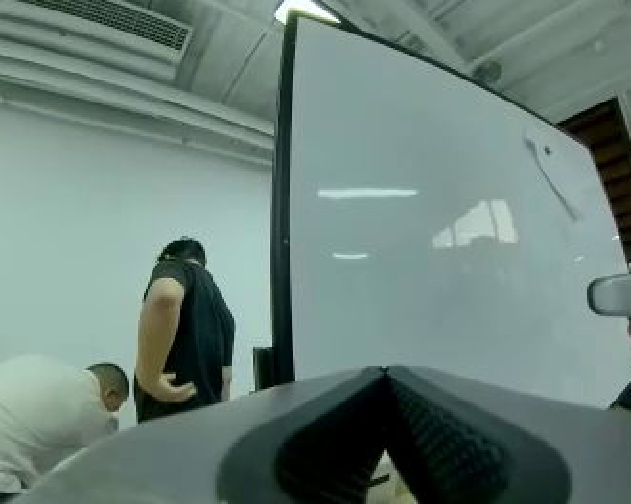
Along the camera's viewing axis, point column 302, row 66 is 406 millimetres out.
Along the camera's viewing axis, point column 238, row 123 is 1822 millimetres out.
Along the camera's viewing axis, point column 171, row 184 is 1943 millimetres out.
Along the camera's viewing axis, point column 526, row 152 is 574 millimetres out.
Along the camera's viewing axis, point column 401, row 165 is 424 millimetres out.
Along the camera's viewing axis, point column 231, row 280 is 2066 millimetres out.
